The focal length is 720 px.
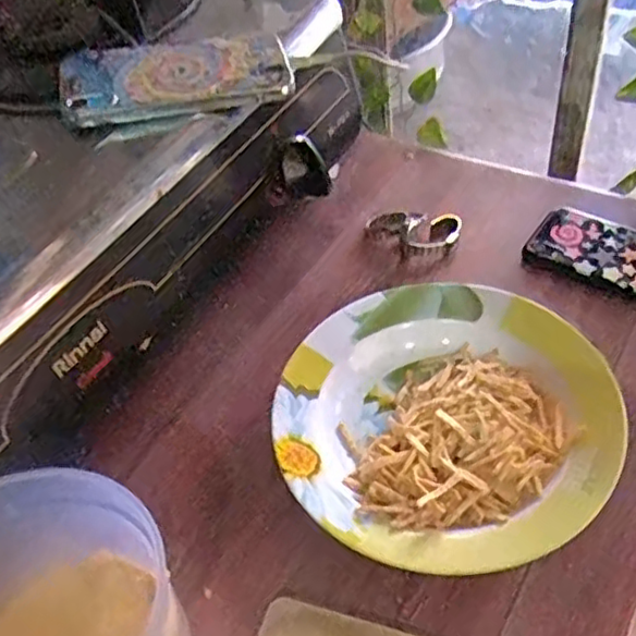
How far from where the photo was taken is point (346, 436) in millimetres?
485

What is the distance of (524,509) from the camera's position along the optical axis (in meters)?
0.425

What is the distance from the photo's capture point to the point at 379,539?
1.356 ft

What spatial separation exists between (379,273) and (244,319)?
13.6 cm

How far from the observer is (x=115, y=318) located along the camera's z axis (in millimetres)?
449

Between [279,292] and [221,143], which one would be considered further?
[279,292]

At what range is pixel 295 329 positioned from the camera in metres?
0.566

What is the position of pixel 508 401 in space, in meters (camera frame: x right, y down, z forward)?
(0.127, 0.056, 0.471)

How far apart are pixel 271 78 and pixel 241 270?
0.136 meters

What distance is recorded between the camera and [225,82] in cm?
49.4

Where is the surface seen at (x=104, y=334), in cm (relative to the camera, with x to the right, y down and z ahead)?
(-12.9, 1.1, 44.4)

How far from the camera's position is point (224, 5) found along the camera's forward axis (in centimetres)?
61.5

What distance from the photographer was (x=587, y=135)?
84.3 centimetres

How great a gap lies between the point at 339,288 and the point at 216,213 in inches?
5.13

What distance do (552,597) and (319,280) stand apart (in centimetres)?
30.2

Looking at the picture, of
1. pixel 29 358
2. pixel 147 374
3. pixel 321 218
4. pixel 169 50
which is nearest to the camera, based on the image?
pixel 29 358

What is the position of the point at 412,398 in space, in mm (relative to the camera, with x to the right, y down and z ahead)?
(66, 56, 495)

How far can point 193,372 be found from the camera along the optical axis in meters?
0.487

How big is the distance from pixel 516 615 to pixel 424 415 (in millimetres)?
136

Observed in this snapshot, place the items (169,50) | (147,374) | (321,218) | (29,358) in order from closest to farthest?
(29,358), (147,374), (169,50), (321,218)

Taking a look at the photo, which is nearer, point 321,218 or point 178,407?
point 178,407

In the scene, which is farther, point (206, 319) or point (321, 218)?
point (321, 218)

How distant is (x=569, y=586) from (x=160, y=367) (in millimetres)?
281
